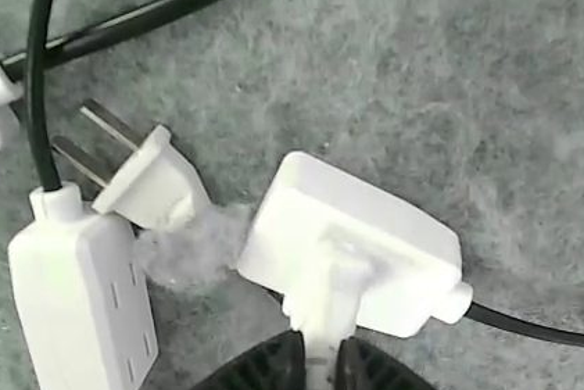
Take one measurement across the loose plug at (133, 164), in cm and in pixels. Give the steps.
Real span ≈ 2.1 cm
Opposite edges: (101, 187), (170, 138)
Apparent span = √((170 - 101)² + (187 - 138)²) = 85 px
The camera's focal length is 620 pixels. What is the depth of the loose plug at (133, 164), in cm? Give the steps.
Depth = focal length · real span / apparent span = 620 · 2.1 / 85 = 15.3 cm
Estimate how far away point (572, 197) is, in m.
0.159
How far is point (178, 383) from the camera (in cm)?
18.8
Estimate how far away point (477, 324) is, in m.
0.178
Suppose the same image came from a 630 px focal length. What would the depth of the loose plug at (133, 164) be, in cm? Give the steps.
Depth = focal length · real span / apparent span = 630 · 2.1 / 85 = 15.6 cm
